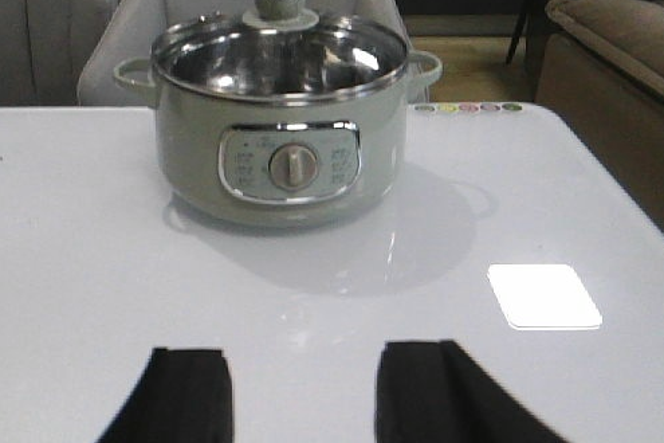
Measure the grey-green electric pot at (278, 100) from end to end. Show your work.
Real size ≈ 24.8 cm
Opposite edges: (152, 52), (398, 167)
Size in the image = √((398 - 152)² + (167 - 52)²) = 272 px
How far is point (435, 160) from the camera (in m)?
0.73
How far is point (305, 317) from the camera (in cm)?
51.4
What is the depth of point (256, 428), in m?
0.41
